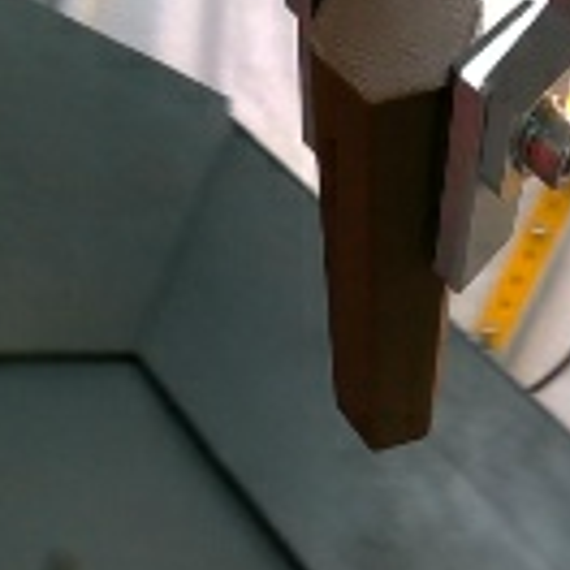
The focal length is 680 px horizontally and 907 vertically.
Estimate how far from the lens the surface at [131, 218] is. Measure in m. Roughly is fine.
Looks like 0.59 meters.
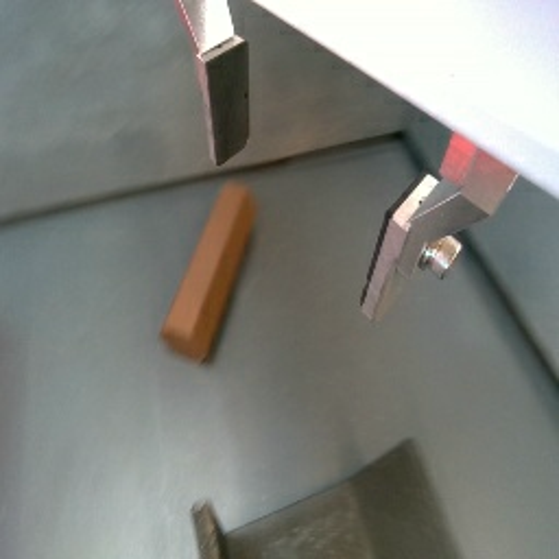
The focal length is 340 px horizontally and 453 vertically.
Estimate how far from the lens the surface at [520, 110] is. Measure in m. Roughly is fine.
Looks like 0.06 meters.
